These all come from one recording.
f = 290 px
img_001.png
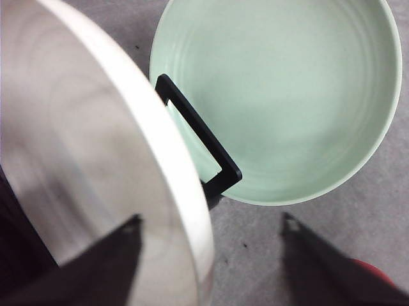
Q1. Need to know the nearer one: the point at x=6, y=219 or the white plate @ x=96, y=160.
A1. The white plate @ x=96, y=160

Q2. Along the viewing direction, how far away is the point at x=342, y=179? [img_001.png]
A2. Roughly 21.8 centimeters

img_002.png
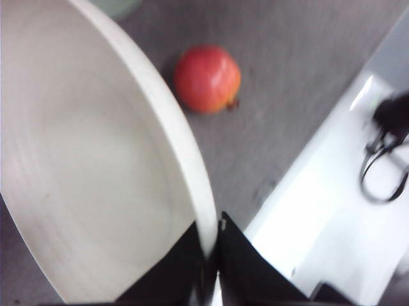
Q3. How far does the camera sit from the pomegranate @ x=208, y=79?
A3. Roughly 32.8 centimeters

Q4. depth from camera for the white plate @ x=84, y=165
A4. Roughly 17.5 centimeters

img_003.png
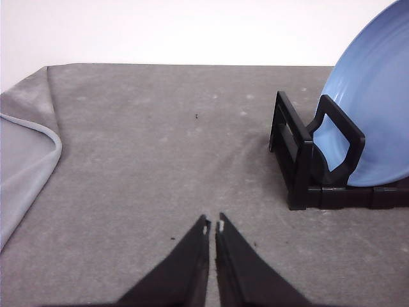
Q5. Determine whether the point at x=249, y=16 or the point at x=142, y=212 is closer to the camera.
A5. The point at x=142, y=212

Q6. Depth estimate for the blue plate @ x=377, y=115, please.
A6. Roughly 31.6 centimeters

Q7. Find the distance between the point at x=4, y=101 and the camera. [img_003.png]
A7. Roughly 49.8 centimeters

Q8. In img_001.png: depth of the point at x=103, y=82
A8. Roughly 13.6 centimeters

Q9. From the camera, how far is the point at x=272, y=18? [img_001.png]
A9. Roughly 23.6 centimeters

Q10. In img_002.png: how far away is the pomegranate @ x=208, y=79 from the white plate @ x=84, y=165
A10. Roughly 19.2 centimeters

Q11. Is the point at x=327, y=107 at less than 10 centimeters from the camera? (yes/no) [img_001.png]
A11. No

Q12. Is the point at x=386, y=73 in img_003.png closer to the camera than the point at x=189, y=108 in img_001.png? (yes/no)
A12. No

